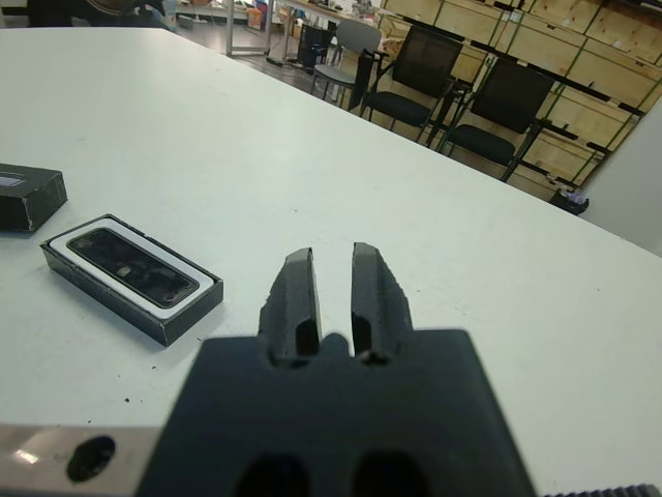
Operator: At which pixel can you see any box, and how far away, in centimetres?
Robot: 156,310, 17.8 centimeters
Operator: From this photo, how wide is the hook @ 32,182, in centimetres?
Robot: I can't find the hook in this picture.
